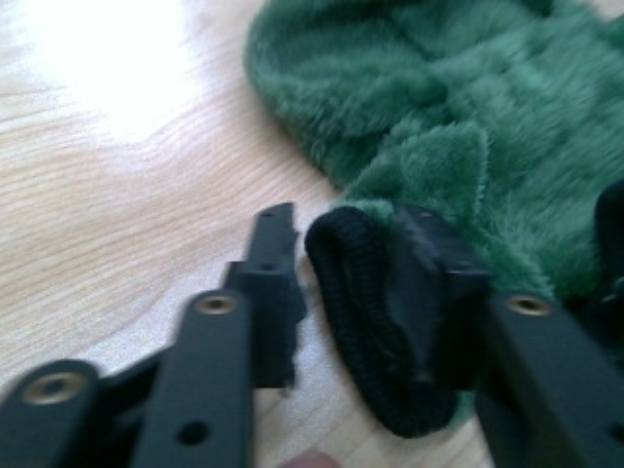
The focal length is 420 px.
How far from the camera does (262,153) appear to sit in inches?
5.21

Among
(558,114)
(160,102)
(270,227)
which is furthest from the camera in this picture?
(160,102)

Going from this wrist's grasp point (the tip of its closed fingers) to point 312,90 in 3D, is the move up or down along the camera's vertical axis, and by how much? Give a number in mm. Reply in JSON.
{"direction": "up", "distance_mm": 47}

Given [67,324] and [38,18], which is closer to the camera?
[67,324]

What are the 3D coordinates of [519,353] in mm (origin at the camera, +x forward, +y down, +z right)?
(61, 17, 30)

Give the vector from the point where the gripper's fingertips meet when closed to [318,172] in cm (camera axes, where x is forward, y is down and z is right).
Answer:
(1.8, -2.7, -0.5)

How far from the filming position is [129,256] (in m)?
0.109

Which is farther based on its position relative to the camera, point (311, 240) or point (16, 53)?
point (16, 53)

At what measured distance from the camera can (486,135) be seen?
0.101 meters

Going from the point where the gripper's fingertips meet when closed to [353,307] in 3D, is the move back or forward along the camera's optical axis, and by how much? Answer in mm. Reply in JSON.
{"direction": "back", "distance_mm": 18}

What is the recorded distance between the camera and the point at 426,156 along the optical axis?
101mm

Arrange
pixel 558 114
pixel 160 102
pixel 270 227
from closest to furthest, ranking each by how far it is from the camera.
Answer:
1. pixel 270 227
2. pixel 558 114
3. pixel 160 102

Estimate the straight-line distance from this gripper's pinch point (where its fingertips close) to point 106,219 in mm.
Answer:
64

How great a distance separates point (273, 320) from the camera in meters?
0.074

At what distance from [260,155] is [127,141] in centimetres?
4.1

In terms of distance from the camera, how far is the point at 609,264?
95 millimetres

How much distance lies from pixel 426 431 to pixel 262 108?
0.108m

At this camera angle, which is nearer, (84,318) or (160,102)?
(84,318)

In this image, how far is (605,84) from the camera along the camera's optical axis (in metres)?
0.130

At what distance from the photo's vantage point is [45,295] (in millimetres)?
101

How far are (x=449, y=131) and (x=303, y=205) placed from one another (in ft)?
0.145

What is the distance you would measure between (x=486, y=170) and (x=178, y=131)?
0.091 m

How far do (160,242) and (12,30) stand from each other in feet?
0.344

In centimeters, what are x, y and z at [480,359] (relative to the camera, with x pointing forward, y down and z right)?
(7.7, 2.3, 3.0)

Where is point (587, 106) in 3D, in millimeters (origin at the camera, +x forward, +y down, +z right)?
(122, -36, 79)

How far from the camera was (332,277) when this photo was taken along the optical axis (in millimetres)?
98

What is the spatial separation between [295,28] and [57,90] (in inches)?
3.23
